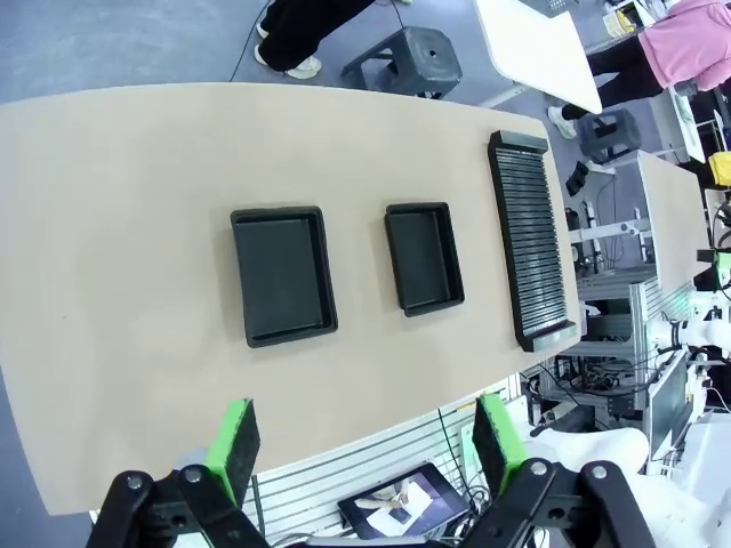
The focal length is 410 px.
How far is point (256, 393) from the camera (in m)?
0.564
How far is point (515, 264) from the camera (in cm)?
82.9
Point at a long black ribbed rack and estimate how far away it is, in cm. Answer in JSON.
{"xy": [541, 322], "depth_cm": 86.1}
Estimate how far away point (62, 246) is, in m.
0.440
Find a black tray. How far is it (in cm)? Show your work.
Position in the image: (280, 242)
Edge pixels: (276, 209), (292, 339)
Size in the image = √((292 - 276)² + (339 - 209)²) = 131 px
Physical size ≈ 18.7 cm
Distance = focal length · physical size / size in the image = 410 · 18.7 / 131 = 58.5 cm
